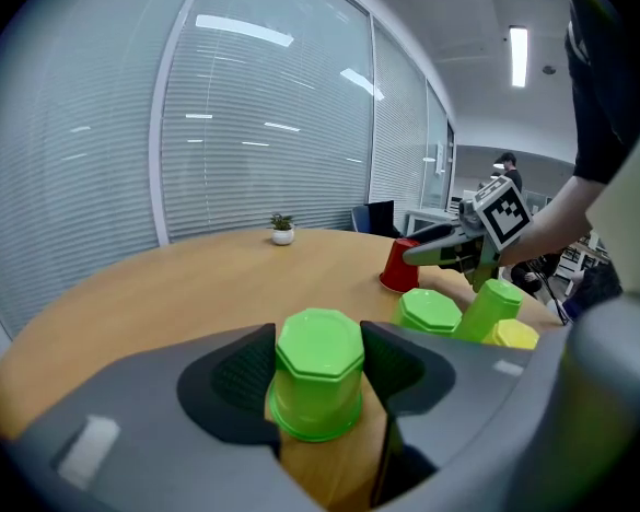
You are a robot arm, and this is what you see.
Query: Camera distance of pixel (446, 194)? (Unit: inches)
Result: 106.0
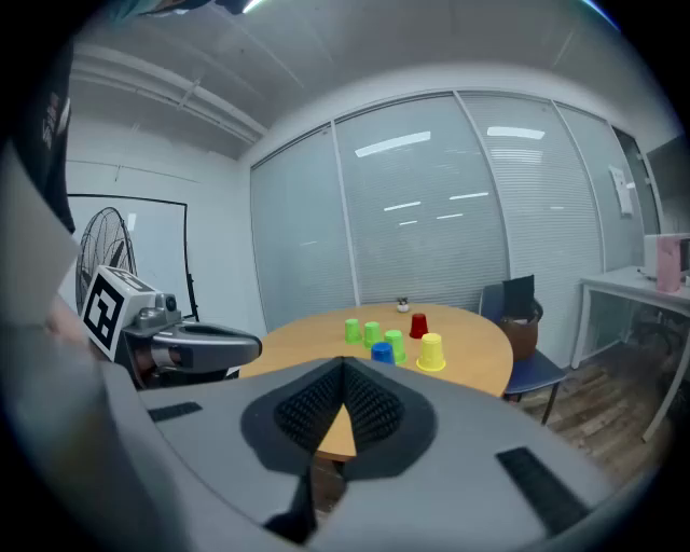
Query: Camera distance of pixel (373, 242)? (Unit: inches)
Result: 44.7
